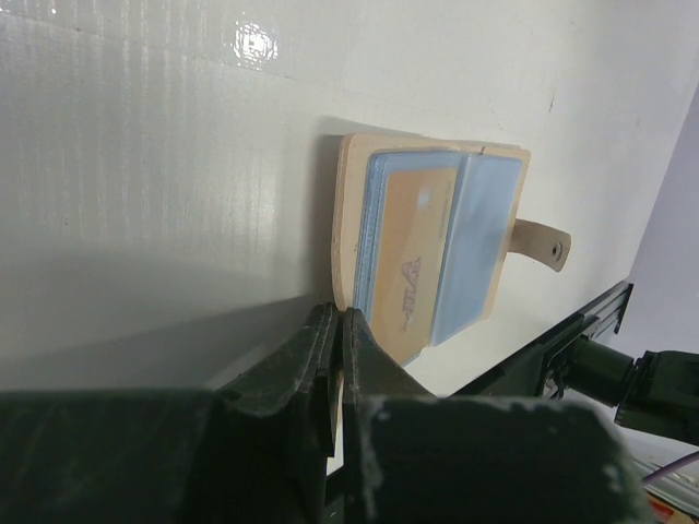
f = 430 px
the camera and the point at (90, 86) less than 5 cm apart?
Nope.
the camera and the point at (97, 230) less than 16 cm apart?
Yep.
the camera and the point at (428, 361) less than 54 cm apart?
Yep.
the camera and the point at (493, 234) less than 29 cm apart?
Yep.
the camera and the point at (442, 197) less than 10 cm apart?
Nope.
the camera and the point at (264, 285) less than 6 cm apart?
Nope.
